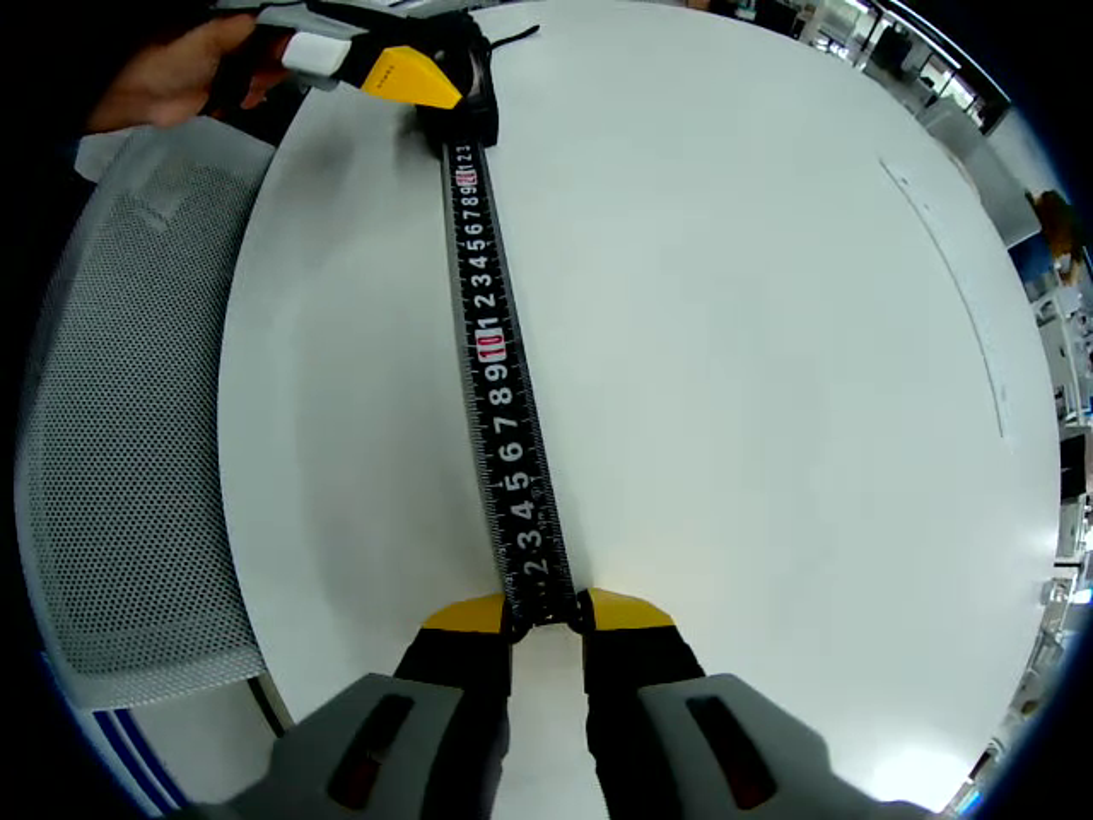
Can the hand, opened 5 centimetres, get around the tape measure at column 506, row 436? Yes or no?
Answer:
yes
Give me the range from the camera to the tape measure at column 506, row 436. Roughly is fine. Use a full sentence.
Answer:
In this image, the depth of the tape measure at column 506, row 436 is roughly 12 centimetres.
